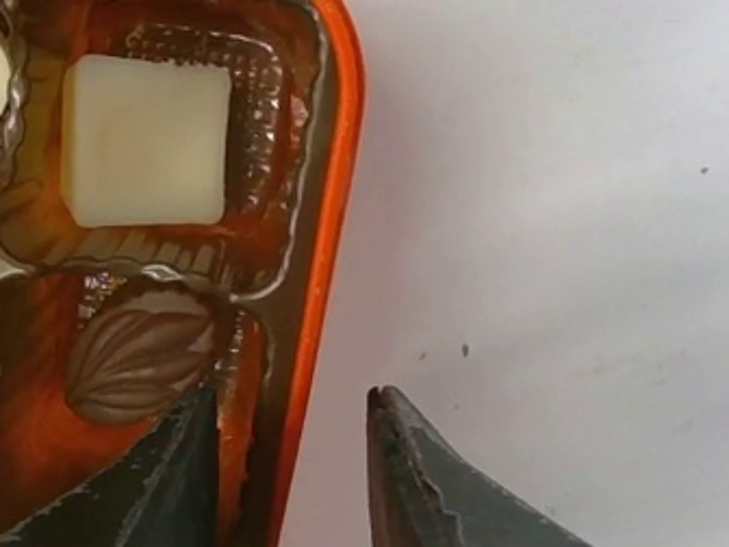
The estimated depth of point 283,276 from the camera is 13.1 cm.
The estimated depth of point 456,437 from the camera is 19.5 cm.
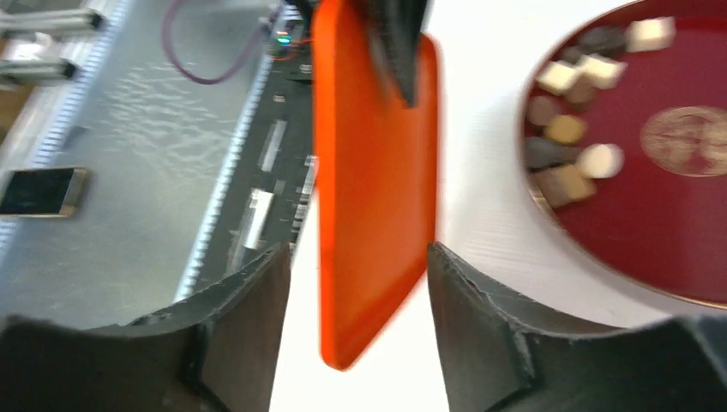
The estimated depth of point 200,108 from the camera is 52.5 cm.
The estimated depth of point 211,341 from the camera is 6.8 cm.
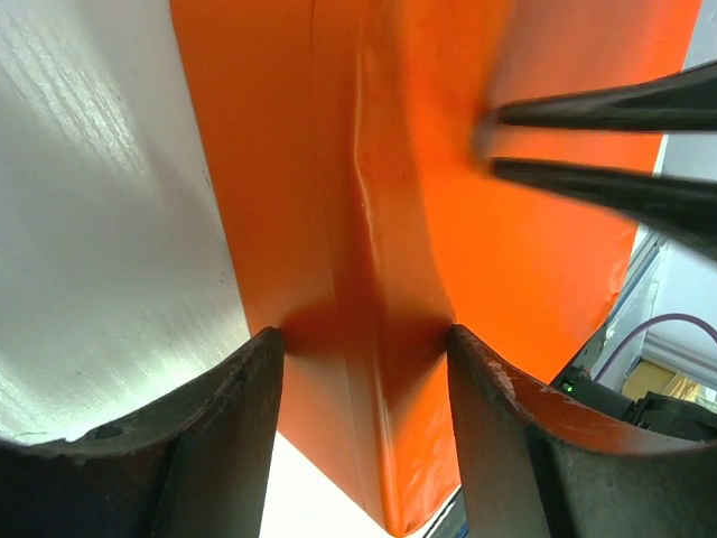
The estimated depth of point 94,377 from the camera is 13.1 cm.
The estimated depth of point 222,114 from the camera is 11.3 cm.
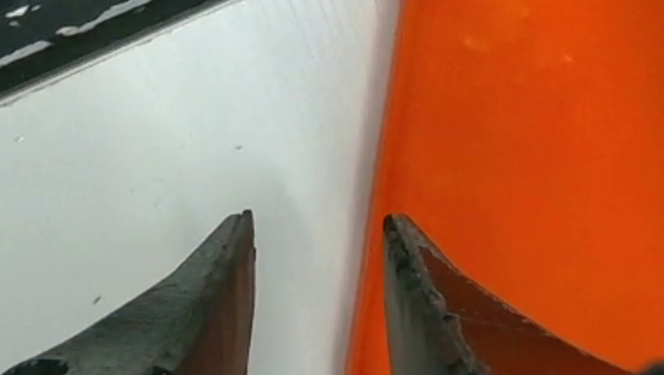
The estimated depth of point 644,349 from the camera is 24.6 cm.
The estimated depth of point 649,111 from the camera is 21.9 cm.
